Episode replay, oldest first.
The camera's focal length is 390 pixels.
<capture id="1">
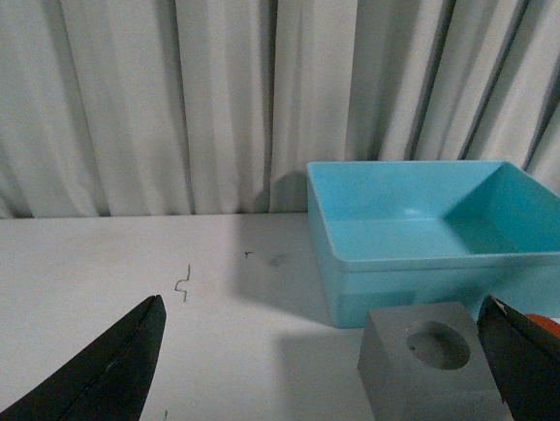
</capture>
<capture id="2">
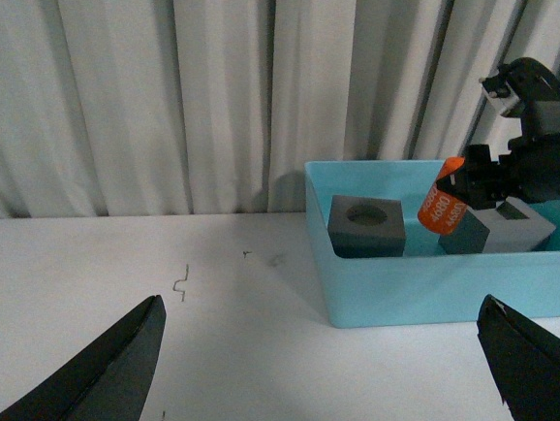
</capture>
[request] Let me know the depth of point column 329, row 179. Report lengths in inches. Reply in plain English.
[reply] Measured from the camera, point column 329, row 179 is 22.8 in away.
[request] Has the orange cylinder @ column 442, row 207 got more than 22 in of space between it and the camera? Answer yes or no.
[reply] No
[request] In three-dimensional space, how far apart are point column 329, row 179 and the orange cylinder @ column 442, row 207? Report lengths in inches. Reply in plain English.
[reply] The segment joining point column 329, row 179 and the orange cylinder @ column 442, row 207 has a length of 8.5 in.
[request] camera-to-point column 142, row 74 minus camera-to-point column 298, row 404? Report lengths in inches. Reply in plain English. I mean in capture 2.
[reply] The difference in camera distance, point column 142, row 74 minus point column 298, row 404, is 5.9 in.
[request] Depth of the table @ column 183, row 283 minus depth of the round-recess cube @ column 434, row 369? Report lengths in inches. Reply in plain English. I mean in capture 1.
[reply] Relative to the camera, the table @ column 183, row 283 is deeper than the round-recess cube @ column 434, row 369 by 8.1 in.
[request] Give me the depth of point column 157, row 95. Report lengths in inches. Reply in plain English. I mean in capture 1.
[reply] The camera is separated from point column 157, row 95 by 20.5 in.
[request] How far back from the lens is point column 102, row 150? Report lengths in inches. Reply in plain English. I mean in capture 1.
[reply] Point column 102, row 150 has a depth from the camera of 21.8 in.
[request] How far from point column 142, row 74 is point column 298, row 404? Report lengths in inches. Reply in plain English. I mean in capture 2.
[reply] The 3D distance between point column 298, row 404 and point column 142, row 74 comes to 16.9 in.
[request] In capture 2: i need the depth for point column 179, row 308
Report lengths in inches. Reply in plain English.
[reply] Point column 179, row 308 appears at a camera distance of 17.8 in.
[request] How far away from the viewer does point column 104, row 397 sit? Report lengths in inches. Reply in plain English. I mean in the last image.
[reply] The camera sees point column 104, row 397 at a depth of 2.8 in.
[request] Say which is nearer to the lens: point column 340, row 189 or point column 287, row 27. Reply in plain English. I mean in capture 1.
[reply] Of point column 340, row 189 and point column 287, row 27, the camera is closer to point column 287, row 27.
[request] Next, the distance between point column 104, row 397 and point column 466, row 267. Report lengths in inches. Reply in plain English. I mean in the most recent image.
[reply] The distance separating point column 104, row 397 and point column 466, row 267 is roughly 14.5 in.
